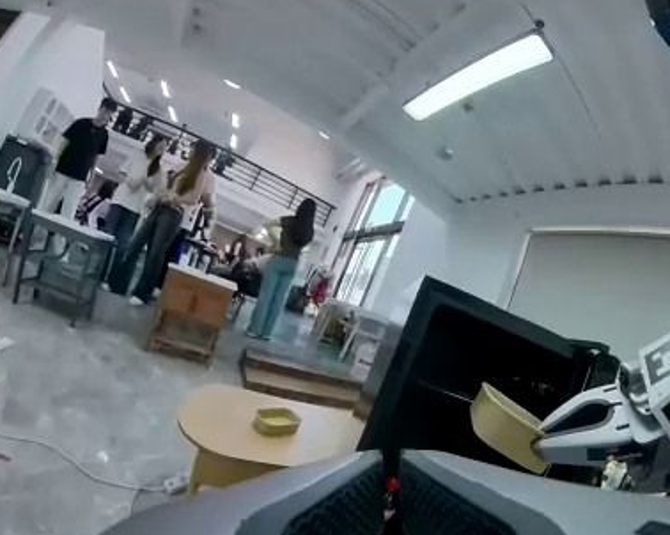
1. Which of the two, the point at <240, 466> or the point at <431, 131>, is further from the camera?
the point at <431, 131>
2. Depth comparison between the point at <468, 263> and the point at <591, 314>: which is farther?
the point at <468, 263>
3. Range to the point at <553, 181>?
~6.8 ft
